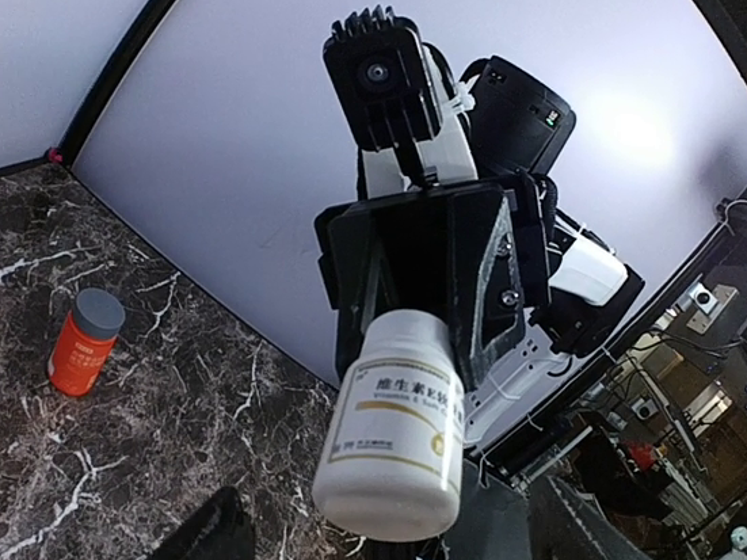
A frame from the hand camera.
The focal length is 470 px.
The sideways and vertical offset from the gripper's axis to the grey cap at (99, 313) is 26.0 cm left and 10.5 cm down.
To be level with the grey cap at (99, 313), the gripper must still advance 25.3 cm.
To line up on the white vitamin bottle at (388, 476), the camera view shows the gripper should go up.
